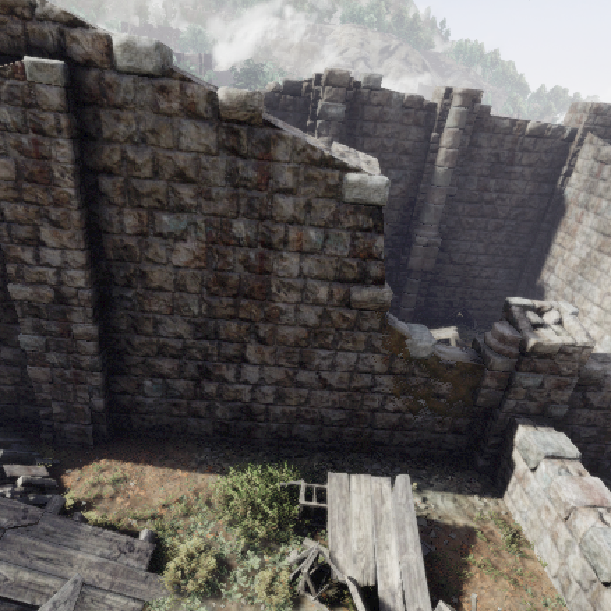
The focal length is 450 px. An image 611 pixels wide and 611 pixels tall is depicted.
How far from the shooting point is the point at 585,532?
21.6 feet

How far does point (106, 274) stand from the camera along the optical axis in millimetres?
8026

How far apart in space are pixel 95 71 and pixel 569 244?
49.8 ft

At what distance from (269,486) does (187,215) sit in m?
5.09

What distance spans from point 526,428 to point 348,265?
16.0ft

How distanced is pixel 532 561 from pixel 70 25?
1114 cm

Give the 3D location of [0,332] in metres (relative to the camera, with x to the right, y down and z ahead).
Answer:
(-5.71, 0.54, 8.45)

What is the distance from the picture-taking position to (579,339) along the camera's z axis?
27.9ft

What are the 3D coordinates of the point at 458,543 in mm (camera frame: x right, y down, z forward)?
(2805, 4367, 7722)

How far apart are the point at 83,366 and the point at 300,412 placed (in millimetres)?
4329

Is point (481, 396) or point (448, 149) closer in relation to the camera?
point (481, 396)

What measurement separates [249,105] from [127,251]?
124 inches

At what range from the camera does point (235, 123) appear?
7.12m

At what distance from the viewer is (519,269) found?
1812 centimetres

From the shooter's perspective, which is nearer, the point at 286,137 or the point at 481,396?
the point at 286,137

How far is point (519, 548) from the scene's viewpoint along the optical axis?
7.76 m

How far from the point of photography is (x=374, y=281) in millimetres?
8203

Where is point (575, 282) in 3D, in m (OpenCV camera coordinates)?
(9.13, -0.72, 15.08)

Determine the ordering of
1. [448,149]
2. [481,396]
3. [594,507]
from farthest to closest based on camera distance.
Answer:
[448,149] > [481,396] > [594,507]

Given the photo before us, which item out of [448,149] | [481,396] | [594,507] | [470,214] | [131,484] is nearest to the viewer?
[594,507]

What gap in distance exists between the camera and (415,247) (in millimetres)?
16861

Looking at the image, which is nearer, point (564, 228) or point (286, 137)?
point (286, 137)

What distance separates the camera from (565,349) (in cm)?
845
